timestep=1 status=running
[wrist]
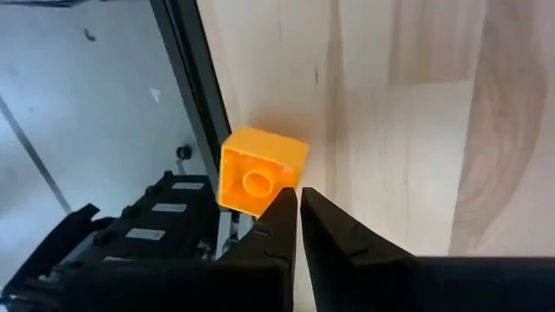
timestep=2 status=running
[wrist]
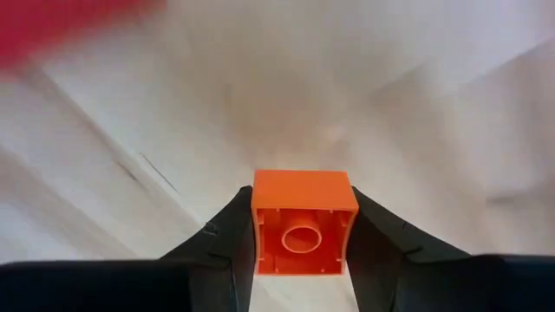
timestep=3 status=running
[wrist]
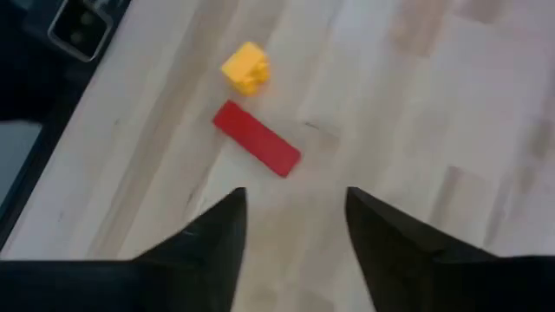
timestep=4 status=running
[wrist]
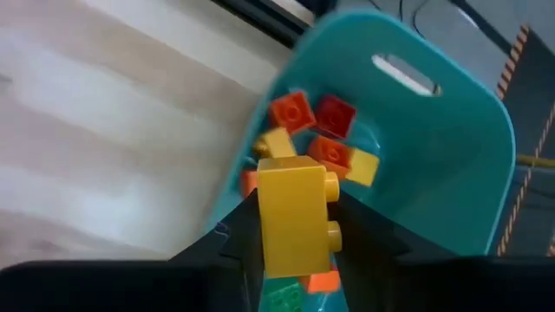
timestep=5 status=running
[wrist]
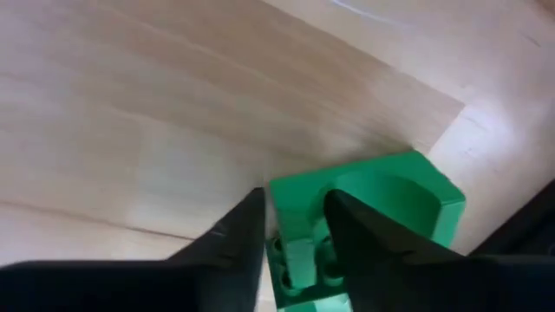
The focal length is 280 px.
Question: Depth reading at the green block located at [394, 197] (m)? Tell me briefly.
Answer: Roughly 0.109m from the viewpoint.

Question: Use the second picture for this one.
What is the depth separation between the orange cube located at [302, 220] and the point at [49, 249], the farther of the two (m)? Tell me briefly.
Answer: 0.062m, approximately.

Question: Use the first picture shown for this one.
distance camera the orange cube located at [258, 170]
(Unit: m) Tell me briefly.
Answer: Roughly 0.116m from the viewpoint.

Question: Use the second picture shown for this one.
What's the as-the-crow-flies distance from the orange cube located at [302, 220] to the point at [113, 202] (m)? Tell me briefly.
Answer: Close to 0.101m.

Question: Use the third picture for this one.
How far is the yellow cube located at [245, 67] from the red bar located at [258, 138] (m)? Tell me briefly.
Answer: Roughly 0.056m.

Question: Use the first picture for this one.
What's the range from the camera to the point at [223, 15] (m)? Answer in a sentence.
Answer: The depth is 0.110m.

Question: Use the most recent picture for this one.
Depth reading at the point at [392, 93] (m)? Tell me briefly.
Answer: Approximately 0.099m.

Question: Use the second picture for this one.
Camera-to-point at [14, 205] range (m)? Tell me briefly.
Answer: 0.136m, roughly.

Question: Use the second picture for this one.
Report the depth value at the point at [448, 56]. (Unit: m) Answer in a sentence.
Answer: The point at [448, 56] sits about 0.111m away.

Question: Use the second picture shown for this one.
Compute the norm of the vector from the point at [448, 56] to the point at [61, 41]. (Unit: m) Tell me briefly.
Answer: Roughly 0.148m in a straight line.

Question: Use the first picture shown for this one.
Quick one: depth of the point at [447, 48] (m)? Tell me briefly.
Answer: Depth: 0.096m.

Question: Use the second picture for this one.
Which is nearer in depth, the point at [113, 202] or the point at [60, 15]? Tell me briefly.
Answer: The point at [60, 15], I think.

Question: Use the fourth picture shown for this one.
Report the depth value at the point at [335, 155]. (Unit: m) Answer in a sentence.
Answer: I'd estimate 0.261m.

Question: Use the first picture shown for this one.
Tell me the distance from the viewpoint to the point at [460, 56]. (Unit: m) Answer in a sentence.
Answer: That's 0.096m.

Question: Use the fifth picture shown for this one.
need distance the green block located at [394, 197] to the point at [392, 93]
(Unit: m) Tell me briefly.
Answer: Just about 0.040m.

